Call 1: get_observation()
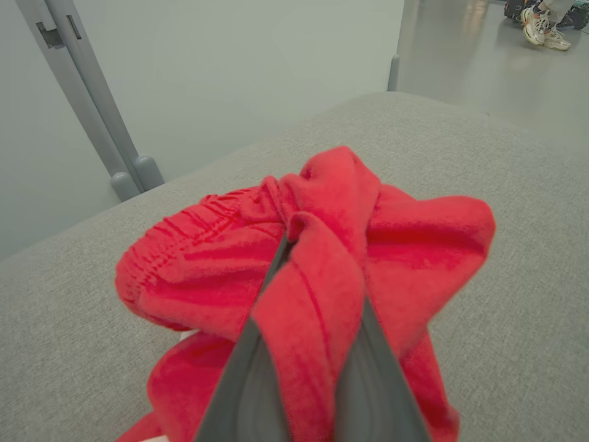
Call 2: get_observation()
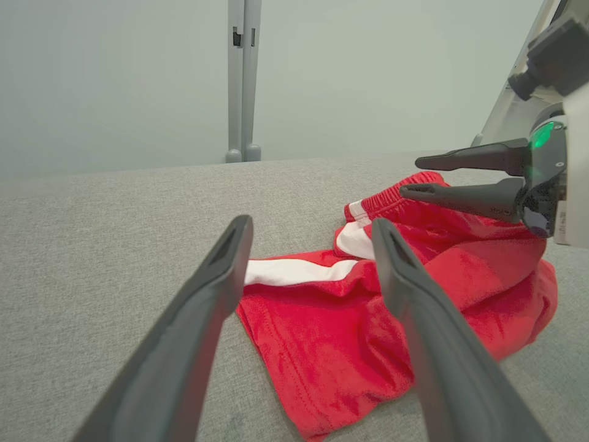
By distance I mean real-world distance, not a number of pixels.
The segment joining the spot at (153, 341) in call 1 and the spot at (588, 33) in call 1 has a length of 3143 mm.
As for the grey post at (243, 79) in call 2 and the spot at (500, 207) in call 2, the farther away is the grey post at (243, 79) in call 2.
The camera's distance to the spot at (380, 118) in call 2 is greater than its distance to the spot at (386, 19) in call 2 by 169 mm.
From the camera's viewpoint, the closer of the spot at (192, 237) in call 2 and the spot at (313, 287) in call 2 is the spot at (313, 287) in call 2.
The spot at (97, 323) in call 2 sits 194 mm from the camera.
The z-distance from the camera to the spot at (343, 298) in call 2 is 219 mm.
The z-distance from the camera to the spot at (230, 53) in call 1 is 609 mm.
